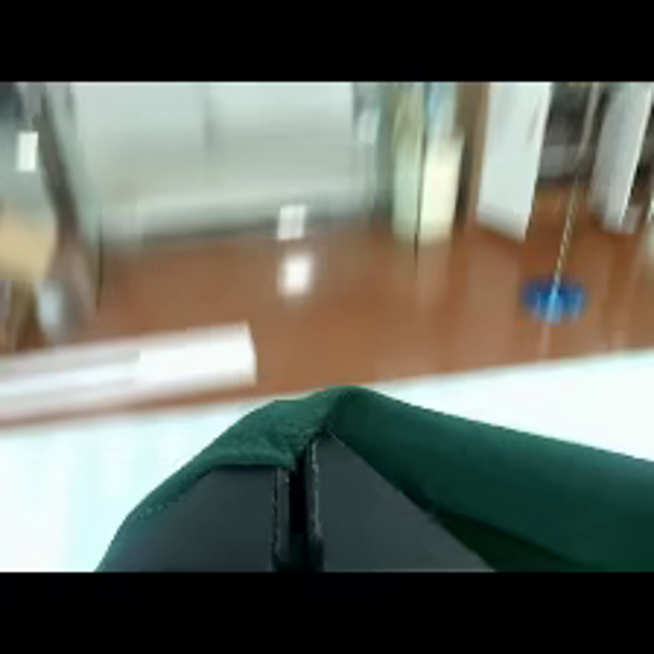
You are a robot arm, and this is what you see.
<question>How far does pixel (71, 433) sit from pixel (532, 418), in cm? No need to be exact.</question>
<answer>Straight line: 66 cm.</answer>
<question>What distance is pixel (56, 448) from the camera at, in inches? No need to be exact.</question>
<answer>That's 39 in.</answer>
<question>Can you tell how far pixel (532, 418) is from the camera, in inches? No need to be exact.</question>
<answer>The camera is 39 in from pixel (532, 418).</answer>
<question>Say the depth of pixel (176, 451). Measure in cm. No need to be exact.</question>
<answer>I'd estimate 97 cm.</answer>
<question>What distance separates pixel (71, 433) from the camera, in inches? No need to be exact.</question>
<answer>Maybe 40 in.</answer>
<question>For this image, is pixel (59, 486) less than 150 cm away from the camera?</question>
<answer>Yep.</answer>
